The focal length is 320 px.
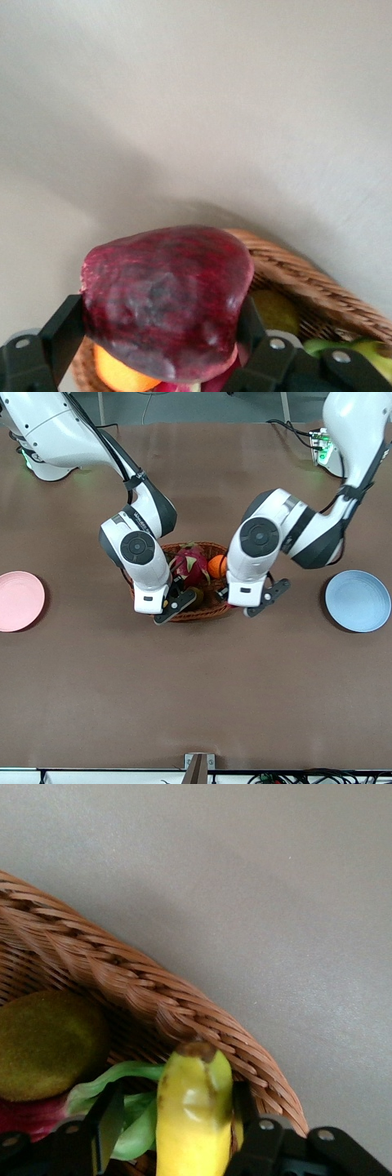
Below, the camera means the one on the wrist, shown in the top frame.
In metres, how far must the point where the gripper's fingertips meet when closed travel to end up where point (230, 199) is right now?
0.161

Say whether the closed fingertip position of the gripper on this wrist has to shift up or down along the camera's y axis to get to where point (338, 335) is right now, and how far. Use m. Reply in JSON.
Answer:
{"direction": "down", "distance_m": 0.079}

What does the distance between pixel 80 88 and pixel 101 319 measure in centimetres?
22.0

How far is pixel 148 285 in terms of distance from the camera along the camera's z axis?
0.129 m

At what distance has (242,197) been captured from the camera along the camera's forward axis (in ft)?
0.991

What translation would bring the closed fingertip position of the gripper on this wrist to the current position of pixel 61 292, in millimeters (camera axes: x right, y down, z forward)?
(-125, 39, 166)

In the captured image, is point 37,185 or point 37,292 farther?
point 37,292

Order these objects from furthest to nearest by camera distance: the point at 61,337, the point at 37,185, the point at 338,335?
1. the point at 338,335
2. the point at 37,185
3. the point at 61,337

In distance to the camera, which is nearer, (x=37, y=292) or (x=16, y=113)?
(x=16, y=113)

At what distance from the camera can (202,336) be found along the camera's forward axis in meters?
0.123

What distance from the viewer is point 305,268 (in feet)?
0.844

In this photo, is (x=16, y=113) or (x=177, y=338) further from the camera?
(x=16, y=113)

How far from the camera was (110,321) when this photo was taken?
13.1 cm

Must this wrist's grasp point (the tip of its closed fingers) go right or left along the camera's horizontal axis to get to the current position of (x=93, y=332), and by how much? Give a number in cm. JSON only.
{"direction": "left", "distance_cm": 2.7}

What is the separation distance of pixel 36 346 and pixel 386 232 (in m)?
0.312

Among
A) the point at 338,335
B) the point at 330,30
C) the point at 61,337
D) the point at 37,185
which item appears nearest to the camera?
the point at 61,337

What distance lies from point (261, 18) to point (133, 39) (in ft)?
0.356

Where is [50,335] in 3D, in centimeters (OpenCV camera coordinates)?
(-5.4, 5.2, 11.5)

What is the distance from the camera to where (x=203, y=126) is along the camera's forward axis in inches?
11.31

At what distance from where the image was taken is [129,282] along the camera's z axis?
0.132 meters

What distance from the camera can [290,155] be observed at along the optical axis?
11.51 inches

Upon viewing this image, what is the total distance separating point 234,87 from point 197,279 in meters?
0.201

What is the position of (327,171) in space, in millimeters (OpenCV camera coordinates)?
(119, -22, 295)

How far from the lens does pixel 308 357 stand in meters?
0.112

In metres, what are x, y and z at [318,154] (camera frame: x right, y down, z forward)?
(0.110, -0.038, 0.292)

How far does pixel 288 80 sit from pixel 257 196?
10.5 centimetres

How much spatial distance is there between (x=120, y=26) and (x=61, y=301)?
0.278 metres
